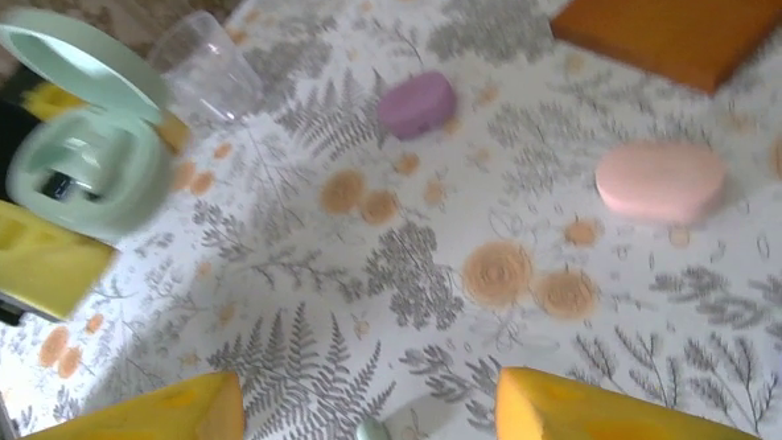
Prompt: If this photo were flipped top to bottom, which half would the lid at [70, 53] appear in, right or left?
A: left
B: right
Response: A

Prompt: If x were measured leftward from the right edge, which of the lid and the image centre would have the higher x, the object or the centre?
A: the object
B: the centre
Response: A

